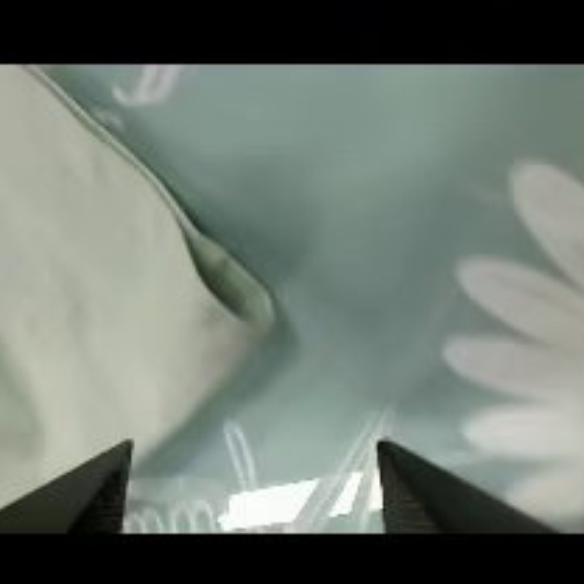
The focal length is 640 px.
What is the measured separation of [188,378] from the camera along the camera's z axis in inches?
8.06

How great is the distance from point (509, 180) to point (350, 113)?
0.039m

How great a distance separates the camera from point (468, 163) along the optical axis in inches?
5.81

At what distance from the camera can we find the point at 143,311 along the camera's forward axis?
205 mm

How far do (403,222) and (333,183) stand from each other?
20 mm

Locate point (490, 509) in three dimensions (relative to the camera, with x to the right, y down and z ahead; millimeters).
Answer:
(44, 49, 143)

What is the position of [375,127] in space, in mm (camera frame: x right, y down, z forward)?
(19, -38, 154)

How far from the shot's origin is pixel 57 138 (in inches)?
7.58

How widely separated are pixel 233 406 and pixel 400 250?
80 millimetres

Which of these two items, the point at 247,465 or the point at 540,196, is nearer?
the point at 540,196

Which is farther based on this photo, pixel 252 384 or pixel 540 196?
pixel 252 384

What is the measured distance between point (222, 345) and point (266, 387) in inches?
0.80

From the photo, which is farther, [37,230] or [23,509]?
[37,230]

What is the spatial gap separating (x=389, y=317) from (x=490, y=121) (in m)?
0.055

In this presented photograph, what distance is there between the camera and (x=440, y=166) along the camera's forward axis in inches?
5.94

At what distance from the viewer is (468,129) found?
14.5 cm

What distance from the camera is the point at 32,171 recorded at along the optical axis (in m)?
0.203

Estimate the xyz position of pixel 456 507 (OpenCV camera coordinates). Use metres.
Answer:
(0.037, 0.049, 0.145)

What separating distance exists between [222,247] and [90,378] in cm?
8.3

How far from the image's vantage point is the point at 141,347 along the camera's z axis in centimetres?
21.2

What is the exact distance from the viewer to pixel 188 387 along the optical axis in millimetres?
206
